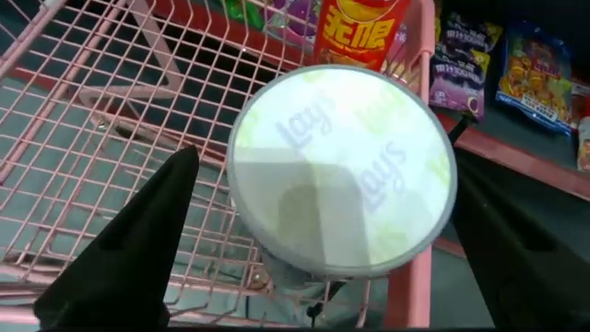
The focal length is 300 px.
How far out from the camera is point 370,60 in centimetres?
24.3

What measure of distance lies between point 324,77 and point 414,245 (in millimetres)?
62

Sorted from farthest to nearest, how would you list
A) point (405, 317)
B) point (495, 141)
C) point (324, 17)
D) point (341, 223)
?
point (495, 141)
point (324, 17)
point (405, 317)
point (341, 223)

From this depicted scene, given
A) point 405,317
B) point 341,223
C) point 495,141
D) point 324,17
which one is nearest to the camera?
point 341,223

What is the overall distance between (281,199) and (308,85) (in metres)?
0.042

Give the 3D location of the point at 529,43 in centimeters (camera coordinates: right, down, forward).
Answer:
(46.3, -25.5, 58.9)

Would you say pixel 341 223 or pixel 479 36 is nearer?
pixel 341 223

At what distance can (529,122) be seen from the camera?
0.555 meters

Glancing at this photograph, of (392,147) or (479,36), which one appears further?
(479,36)

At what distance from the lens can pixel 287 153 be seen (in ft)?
0.306

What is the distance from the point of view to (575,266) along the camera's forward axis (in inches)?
3.00

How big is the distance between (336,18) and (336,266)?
7.78 inches

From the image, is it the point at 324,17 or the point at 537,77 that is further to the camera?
the point at 537,77

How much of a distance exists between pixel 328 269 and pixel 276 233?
17 millimetres

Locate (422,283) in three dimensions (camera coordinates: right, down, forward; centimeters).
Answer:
(7.6, 6.5, 17.8)

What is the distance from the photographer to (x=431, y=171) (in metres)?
0.094

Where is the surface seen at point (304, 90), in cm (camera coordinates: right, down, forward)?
(0.4, -2.8, 10.3)

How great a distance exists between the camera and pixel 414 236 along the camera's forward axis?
86mm

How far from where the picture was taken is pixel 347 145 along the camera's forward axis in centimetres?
9.6

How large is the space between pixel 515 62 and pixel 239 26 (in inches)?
19.98

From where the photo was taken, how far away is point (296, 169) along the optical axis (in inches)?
3.60

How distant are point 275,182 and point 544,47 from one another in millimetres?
758

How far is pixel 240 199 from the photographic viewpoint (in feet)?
0.285
